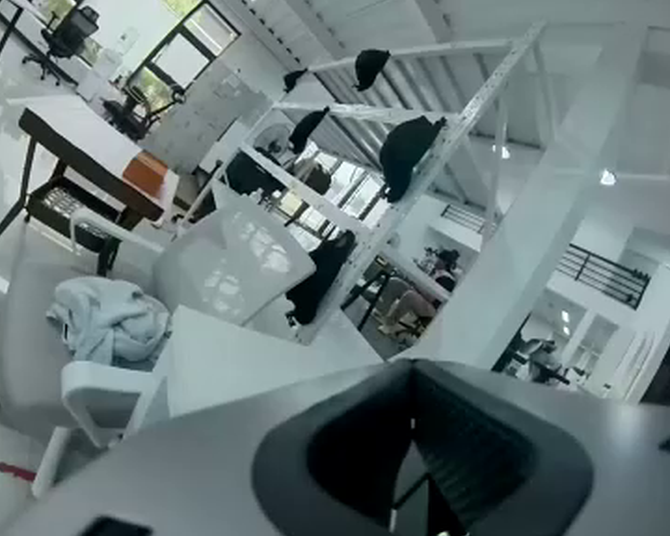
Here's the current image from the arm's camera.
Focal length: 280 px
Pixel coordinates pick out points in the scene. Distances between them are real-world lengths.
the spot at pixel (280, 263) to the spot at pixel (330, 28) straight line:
371.1 centimetres
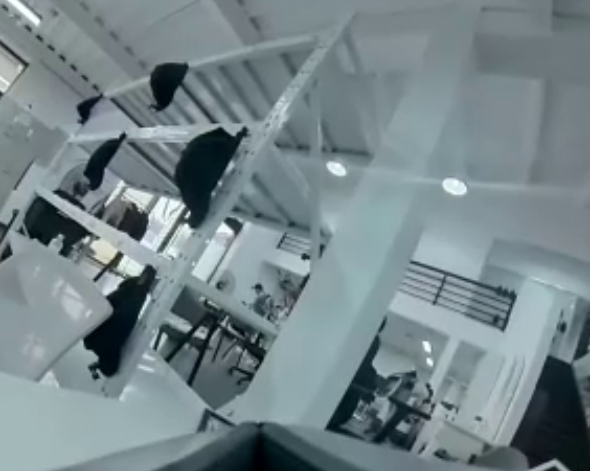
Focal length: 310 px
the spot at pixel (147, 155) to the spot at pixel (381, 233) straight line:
118.6 centimetres
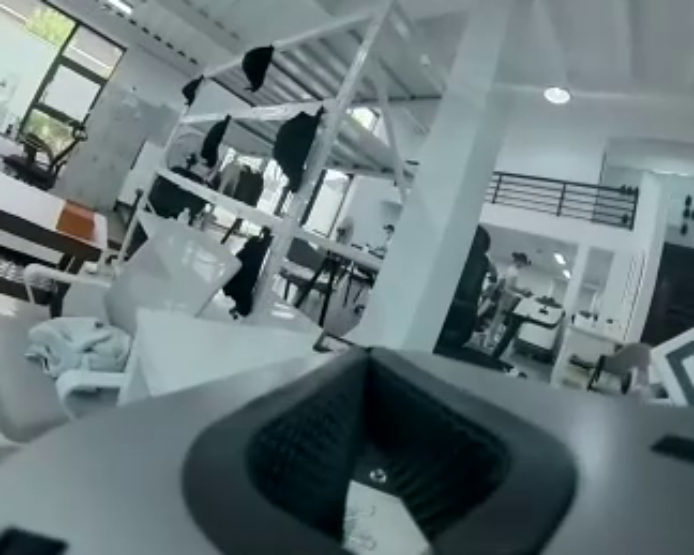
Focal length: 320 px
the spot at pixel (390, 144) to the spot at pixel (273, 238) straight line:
57.2 centimetres
